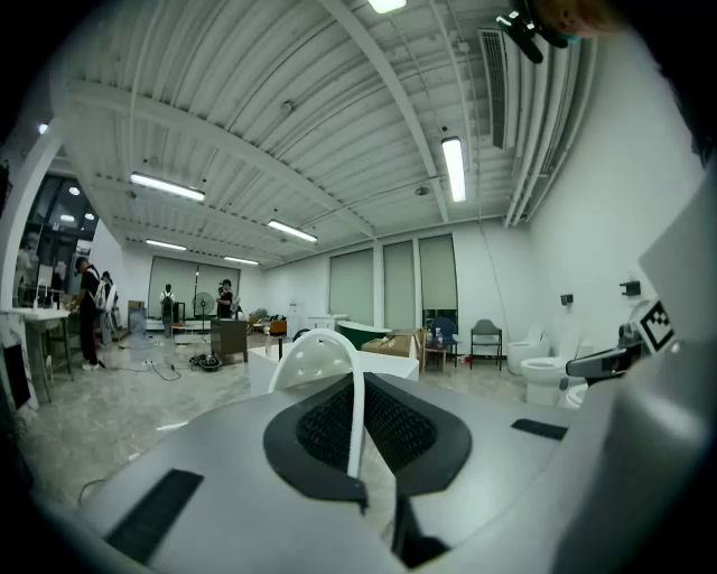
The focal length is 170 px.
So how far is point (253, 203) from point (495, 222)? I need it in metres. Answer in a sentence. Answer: A string stretched from point (253, 203) to point (495, 222) would measure 4.81m.
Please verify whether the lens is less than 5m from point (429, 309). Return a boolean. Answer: True
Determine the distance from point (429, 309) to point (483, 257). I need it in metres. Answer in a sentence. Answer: The direct distance between point (429, 309) and point (483, 257) works out to 1.56m.
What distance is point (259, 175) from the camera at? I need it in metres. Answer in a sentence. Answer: From the viewpoint of this photo, point (259, 175) is 2.08m away.
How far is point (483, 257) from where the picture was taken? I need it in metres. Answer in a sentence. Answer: The camera sees point (483, 257) at a depth of 2.87m.
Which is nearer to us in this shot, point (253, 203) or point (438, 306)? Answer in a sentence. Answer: Of point (438, 306) and point (253, 203), the one nearer the lens is point (253, 203).
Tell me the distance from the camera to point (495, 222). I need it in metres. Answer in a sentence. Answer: The distance from the camera to point (495, 222) is 2.75m.
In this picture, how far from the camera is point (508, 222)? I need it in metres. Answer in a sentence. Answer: From where the picture was taken, point (508, 222) is about 2.41m away.
